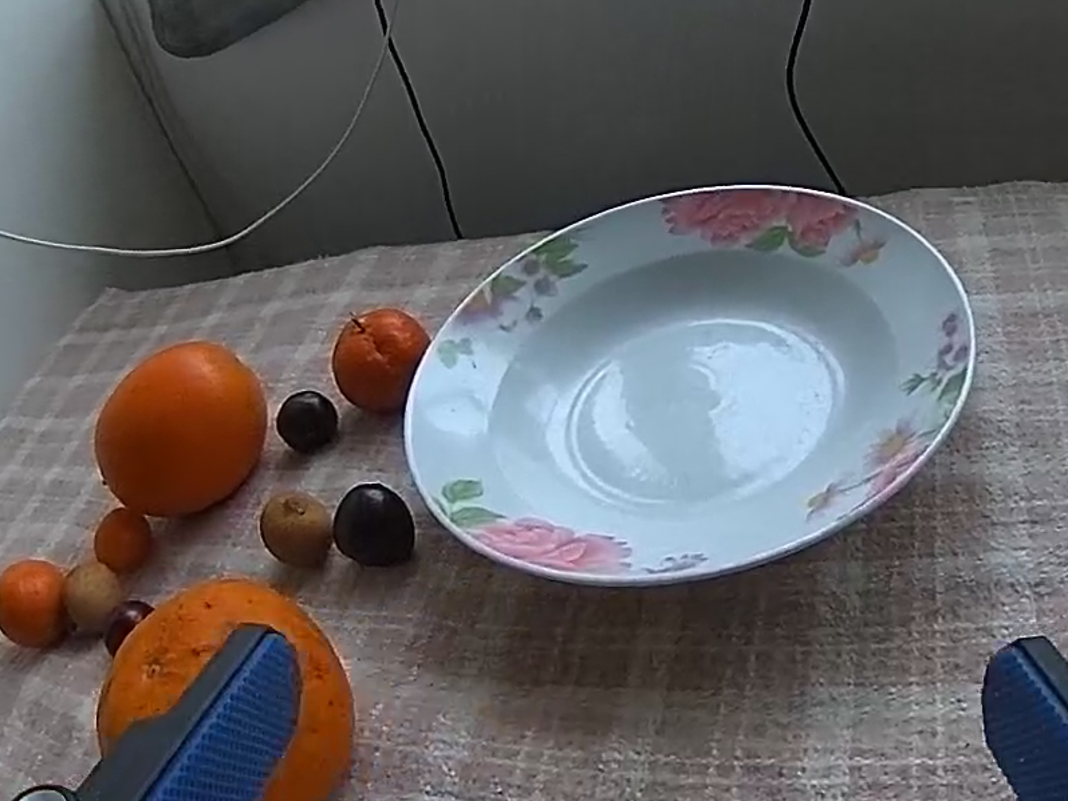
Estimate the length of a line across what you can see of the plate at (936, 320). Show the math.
Real size ≈ 17.7 cm
Edge pixels: (409, 464), (970, 307)
Size in pixels = √((970 - 409)² + (464 - 307)²) = 583 px
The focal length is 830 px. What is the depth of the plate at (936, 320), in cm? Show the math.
Distance = focal length · real size / size in pixels = 830 · 17.7 / 583 = 25.2 cm
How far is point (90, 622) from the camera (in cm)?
25.7
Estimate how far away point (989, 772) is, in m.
0.164
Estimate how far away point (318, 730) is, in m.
0.179
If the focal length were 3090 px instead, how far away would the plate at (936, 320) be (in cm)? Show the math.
Distance = focal length · real size / size in pixels = 3090 · 17.7 / 583 = 93.8 cm
